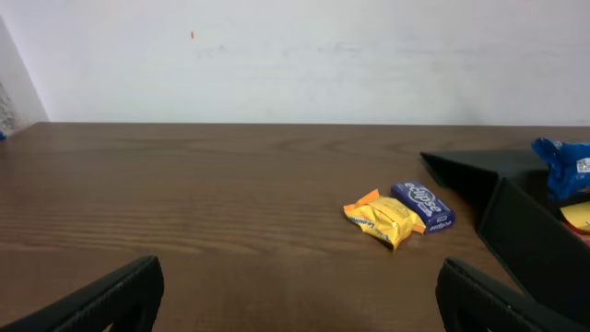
remaining gripper advance to the yellow packet located at 382,216 (inches): 8.0
lateral correction for the yellow packet located at 382,216 (inches; count left as positive): -3.7
forward TCP travel left to the blue wrapper located at 412,194 (inches): 9.6
the blue wrapper located at 412,194 left-right offset from the fingertips (inches; count left as positive): -5.6
